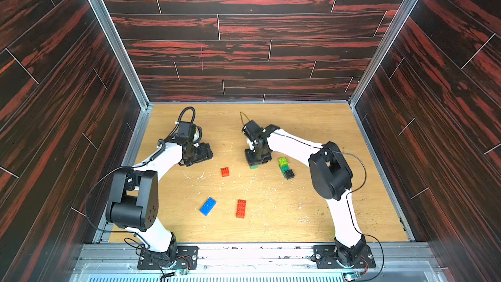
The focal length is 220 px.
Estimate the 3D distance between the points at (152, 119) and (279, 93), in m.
0.71
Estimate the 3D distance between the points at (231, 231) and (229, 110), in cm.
60.6
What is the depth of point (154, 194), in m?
0.49
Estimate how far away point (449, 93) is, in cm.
67.9
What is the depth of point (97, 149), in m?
0.86
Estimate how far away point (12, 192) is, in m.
0.53
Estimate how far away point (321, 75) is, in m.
1.10
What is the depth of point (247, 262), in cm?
75.0
